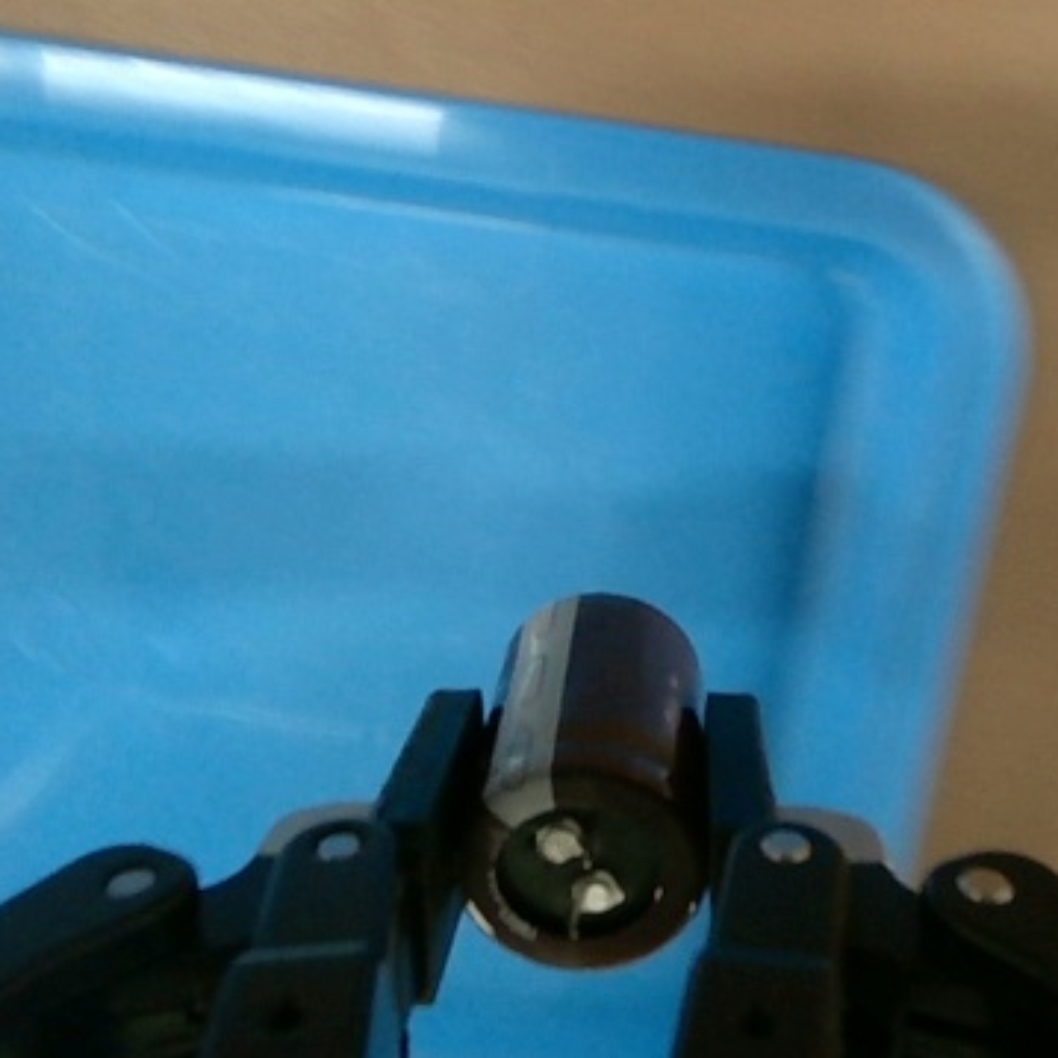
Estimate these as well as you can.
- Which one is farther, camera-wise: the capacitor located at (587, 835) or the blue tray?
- Of the capacitor located at (587, 835) and the blue tray, the one farther from the camera is the blue tray.
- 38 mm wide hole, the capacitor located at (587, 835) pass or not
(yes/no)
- yes
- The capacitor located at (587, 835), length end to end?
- The physical length of the capacitor located at (587, 835) comes to roughly 48 mm.
